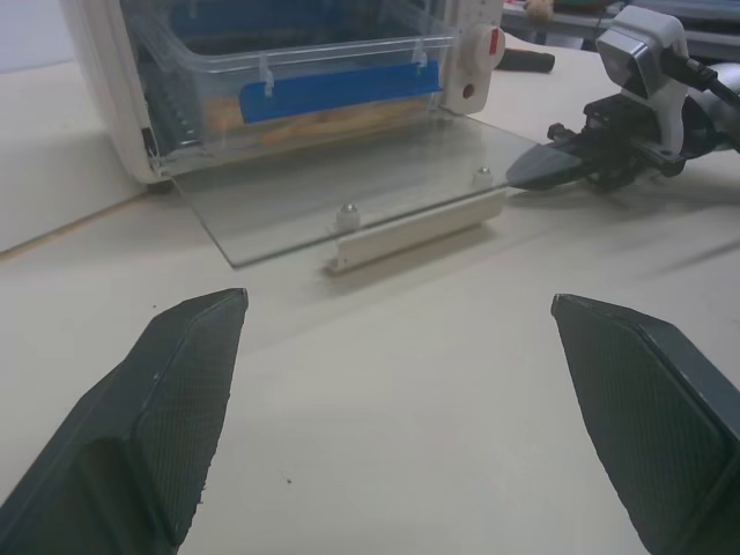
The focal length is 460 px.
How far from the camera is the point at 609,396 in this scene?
0.080 metres

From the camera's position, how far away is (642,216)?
0.312 meters

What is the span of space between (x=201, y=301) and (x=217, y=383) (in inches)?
0.63

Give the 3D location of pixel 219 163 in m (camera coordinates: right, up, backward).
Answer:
(-0.103, 0.079, -0.310)

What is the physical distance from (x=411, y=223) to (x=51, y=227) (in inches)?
9.18

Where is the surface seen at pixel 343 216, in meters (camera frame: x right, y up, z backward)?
(-0.016, 0.039, -0.288)

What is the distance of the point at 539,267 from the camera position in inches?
10.54

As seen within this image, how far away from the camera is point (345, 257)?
0.846ft

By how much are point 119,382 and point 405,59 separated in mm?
337

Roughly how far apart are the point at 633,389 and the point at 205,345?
0.233 ft

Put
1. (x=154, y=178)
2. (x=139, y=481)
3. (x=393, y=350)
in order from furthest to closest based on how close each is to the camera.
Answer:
(x=154, y=178), (x=393, y=350), (x=139, y=481)

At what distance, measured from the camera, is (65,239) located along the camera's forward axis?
0.283 m

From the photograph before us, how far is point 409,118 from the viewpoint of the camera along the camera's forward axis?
1.250 feet

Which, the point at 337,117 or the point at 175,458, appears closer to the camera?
the point at 175,458

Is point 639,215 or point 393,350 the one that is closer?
point 393,350

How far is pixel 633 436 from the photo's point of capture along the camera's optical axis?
0.241 feet

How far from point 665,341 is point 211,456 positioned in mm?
77

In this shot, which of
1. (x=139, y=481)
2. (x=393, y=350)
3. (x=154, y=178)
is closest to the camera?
(x=139, y=481)

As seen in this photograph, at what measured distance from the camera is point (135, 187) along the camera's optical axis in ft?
1.063

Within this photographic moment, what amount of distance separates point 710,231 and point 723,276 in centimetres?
4.9

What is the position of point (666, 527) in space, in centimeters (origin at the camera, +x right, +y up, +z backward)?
(4.4, -3.7, -6.6)

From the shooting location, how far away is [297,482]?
16.2cm

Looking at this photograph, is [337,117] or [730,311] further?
[337,117]
